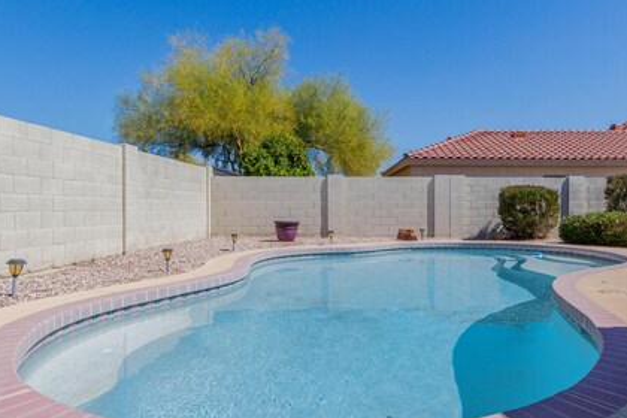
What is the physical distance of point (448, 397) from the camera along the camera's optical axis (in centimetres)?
372

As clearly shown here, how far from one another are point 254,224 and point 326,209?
2.48 m

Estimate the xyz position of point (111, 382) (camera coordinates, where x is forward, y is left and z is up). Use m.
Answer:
(4.18, 1.80, -1.56)

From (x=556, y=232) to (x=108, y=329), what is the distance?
1363cm

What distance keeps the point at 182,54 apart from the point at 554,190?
18.5 m

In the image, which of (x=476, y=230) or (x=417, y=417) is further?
(x=476, y=230)

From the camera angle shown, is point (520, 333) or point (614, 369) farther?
point (520, 333)

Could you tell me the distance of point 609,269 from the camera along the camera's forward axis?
763 cm

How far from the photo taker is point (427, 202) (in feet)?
48.3

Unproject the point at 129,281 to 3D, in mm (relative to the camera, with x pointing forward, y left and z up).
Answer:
(7244, 2852, -1131)

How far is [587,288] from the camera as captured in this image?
5.95 metres

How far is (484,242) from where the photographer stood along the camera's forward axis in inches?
499

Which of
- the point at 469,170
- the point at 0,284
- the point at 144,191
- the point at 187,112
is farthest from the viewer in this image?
the point at 187,112

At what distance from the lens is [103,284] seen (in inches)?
273

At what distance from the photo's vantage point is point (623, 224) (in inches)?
439

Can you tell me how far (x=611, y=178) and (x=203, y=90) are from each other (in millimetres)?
17931

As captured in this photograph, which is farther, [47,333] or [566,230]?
[566,230]

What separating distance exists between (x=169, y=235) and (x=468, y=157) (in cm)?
1166

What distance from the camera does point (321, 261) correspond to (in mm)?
11046

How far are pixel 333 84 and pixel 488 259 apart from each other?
53.4 ft

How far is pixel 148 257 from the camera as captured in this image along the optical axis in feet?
32.1

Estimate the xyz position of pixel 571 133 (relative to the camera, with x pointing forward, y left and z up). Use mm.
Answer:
(20791, -12588, 3689)

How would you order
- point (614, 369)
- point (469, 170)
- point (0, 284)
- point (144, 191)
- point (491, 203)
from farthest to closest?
point (469, 170) > point (491, 203) > point (144, 191) > point (0, 284) > point (614, 369)
